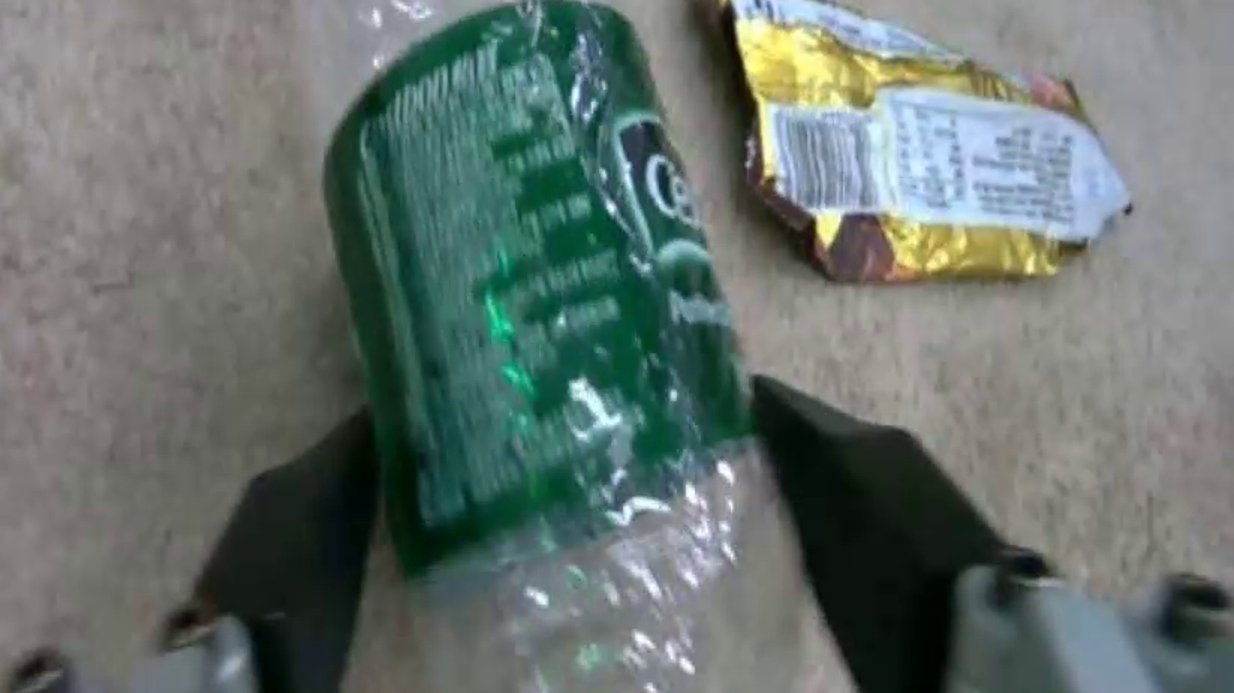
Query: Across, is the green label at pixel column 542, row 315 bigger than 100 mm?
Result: No.
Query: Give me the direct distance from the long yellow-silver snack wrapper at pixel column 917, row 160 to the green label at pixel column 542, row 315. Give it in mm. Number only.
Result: 182
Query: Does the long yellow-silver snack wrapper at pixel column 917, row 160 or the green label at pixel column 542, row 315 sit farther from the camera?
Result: long yellow-silver snack wrapper
